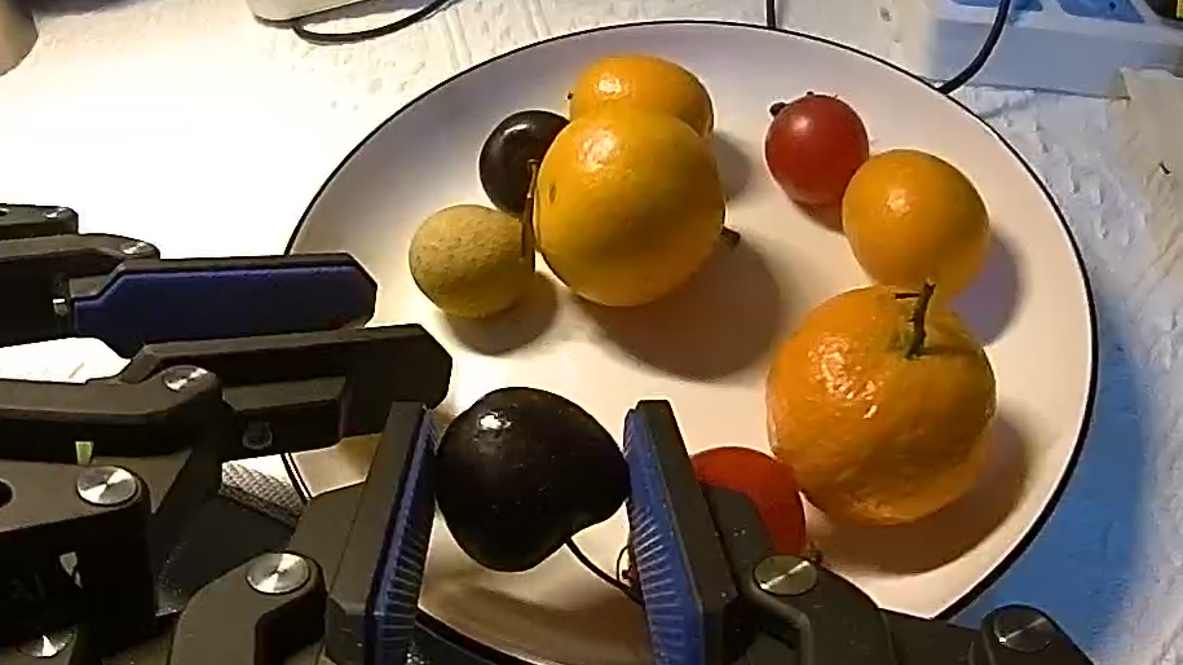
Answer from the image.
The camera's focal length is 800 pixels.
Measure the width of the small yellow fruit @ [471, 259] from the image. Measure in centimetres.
Approx. 2.6 centimetres
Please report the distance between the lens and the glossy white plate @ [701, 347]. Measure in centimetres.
Approx. 17.2 centimetres
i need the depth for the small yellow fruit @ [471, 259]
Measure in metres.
Approx. 0.173 metres
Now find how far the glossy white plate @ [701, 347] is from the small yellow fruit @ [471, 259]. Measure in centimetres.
Approx. 5.4 centimetres
